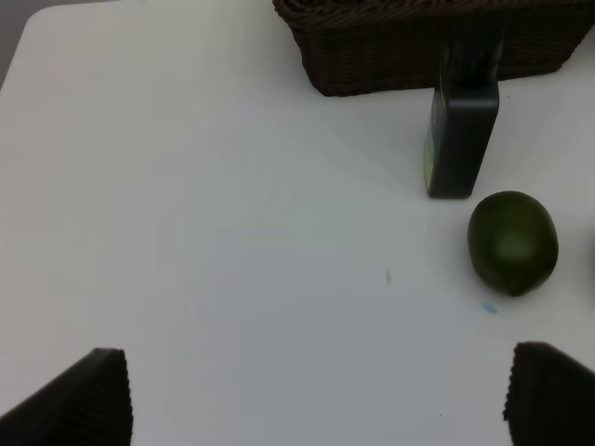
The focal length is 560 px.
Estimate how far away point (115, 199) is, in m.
0.459
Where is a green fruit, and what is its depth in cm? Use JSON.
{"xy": [511, 236], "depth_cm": 37.1}
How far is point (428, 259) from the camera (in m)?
0.416
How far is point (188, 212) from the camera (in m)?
0.449
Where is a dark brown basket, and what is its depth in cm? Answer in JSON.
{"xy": [363, 46], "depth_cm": 46.1}
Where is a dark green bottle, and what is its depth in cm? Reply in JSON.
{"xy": [466, 106], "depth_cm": 36.8}
